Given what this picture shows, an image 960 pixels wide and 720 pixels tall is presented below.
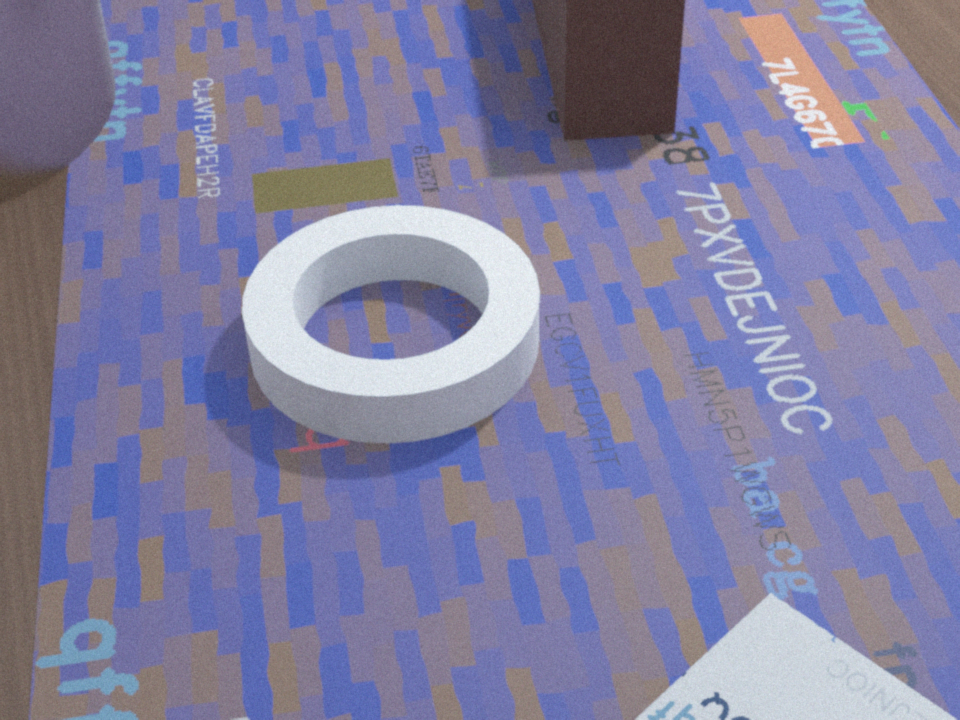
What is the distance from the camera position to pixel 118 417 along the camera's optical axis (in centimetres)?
54.8

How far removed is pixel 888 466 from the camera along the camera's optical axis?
52.0 centimetres

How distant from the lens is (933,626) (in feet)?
1.535

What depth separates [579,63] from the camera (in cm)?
65.1

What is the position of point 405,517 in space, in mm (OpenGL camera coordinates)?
(-26, -55, -508)

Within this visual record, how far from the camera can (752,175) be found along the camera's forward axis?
65.4 centimetres

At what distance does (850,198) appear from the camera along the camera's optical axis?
25.18 inches

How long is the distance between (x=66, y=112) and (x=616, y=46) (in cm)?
25.0

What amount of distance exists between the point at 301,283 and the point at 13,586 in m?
0.160

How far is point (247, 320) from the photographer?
551 millimetres

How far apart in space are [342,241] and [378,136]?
114 mm

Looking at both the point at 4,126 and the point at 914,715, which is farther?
the point at 4,126

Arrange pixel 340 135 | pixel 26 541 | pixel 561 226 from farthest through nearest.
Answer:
pixel 340 135 > pixel 561 226 > pixel 26 541

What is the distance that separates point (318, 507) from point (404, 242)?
0.427 ft

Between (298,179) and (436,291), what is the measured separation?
0.104 metres

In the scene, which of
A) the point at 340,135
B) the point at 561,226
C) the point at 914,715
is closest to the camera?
the point at 914,715

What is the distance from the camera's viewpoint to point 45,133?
2.140 ft

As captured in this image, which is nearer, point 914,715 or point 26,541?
point 914,715

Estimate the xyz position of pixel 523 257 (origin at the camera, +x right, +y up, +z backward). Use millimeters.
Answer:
(17, 41, -575)

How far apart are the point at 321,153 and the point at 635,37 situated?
153 mm

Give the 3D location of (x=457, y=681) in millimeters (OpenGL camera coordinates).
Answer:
(-7, -101, -457)

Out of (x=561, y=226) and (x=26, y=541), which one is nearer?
(x=26, y=541)

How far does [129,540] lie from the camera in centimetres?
50.3
